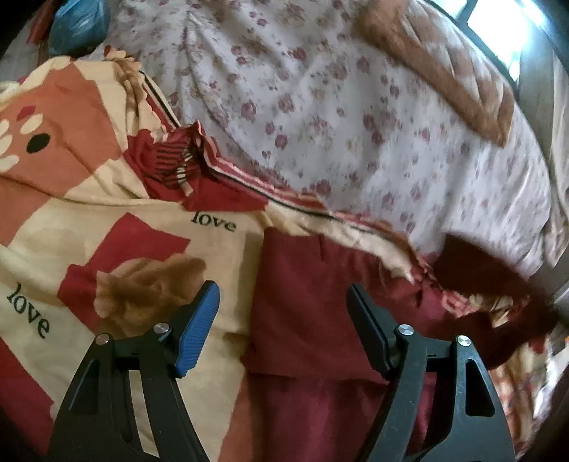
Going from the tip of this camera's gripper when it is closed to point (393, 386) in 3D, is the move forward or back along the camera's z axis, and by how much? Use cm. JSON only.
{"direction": "back", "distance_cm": 8.1}

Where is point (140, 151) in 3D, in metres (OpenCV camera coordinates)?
(-0.173, -0.099, 0.214)

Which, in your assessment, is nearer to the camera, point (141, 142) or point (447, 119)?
point (141, 142)

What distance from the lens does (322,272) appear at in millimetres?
227

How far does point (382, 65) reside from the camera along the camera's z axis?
0.26m

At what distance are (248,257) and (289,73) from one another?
0.29 m

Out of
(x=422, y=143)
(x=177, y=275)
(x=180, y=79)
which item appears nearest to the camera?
(x=177, y=275)

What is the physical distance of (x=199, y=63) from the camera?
0.833ft

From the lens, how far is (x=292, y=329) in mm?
160

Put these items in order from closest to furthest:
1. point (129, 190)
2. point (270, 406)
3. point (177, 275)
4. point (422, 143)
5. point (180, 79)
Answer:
point (270, 406), point (177, 275), point (129, 190), point (180, 79), point (422, 143)

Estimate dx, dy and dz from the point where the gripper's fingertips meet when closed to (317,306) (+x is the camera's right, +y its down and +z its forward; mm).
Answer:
(33, 32, 59)

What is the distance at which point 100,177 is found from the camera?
171 millimetres

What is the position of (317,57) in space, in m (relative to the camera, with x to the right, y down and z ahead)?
(0.059, -0.285, 0.269)

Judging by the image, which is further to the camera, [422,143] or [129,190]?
[422,143]

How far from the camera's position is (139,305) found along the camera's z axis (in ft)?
0.45

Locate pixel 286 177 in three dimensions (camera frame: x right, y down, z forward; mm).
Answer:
(7, -81, 312)

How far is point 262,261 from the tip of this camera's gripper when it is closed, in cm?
8.4

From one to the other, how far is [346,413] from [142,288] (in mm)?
193

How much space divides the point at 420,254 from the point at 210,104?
44.1cm

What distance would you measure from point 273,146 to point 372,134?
15.5 cm

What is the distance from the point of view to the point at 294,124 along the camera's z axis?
0.29m

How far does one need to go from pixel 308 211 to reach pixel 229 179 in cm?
11.9

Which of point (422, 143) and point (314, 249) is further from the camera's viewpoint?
point (422, 143)

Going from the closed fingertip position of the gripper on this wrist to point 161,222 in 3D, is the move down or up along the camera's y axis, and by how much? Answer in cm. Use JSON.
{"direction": "up", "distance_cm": 4.6}

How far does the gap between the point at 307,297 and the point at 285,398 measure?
0.10 meters

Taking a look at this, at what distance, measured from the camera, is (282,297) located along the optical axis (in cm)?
18.0

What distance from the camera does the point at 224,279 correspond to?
0.617 ft
